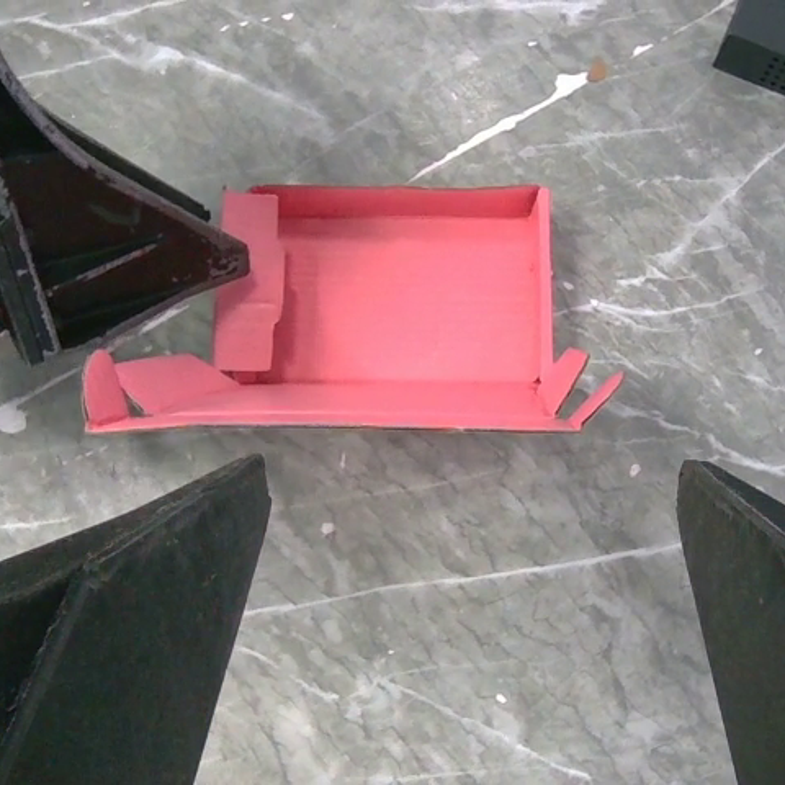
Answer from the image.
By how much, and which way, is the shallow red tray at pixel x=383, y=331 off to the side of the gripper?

Compared with the fingertips, the shallow red tray at pixel x=383, y=331 sits off to the side by 0.045 m to the left.

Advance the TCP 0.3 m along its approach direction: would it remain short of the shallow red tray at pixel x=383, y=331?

No

